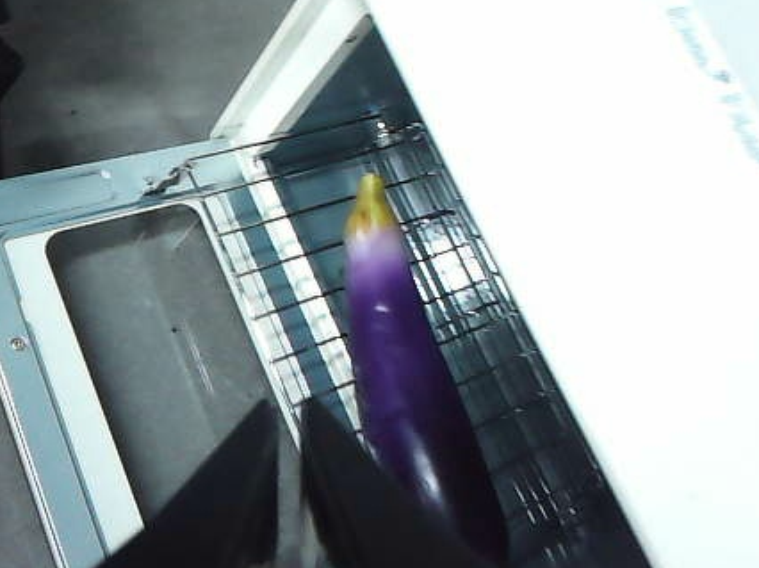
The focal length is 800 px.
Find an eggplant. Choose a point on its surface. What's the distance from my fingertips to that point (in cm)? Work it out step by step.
Where the fingertips would meet: at (291, 423), depth ≈ 12.3 cm
Eggplant: at (419, 433), depth ≈ 36.1 cm
Ahead = object depth − fingertip depth = 36.1 − 12.3 = 23.8 cm
Right of the fingertips ≈ 6.0 cm
Down from the fingertips ≈ 6.2 cm
Distance = √(ahead² + right² + down²) = √(23.8² + 6.0² + 6.2²) = 25.3 cm
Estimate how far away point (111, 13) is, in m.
0.527
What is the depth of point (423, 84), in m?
0.323
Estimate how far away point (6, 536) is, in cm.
38.2
